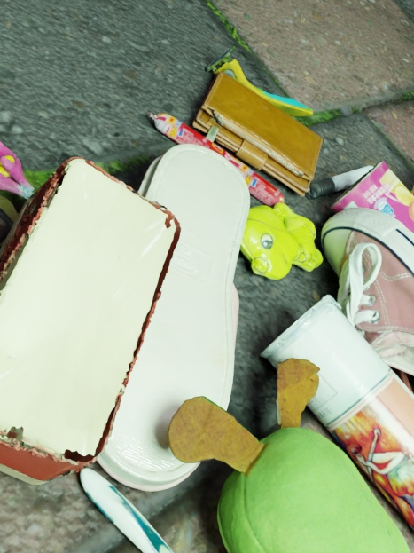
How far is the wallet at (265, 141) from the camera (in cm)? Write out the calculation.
Opposite edges: (204, 98), (315, 171)
Physical size across the view ~ 13.1 cm
Size in the image = sqrt((315 - 204)**2 + (171 - 98)**2) = 133 px
Focal length ~ 810 px
Distance from the camera = focal length * physical size / size in the image = 810 * 13.1 / 133 = 79.8 cm
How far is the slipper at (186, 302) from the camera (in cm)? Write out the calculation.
Opposite edges: (208, 149), (153, 492)
Physical size across the view ~ 24.5 cm
Size in the image = sqrt((208 - 153)**2 + (492 - 149)**2) = 347 px
Distance from the camera = focal length * physical size / size in the image = 810 * 24.5 / 347 = 57.2 cm
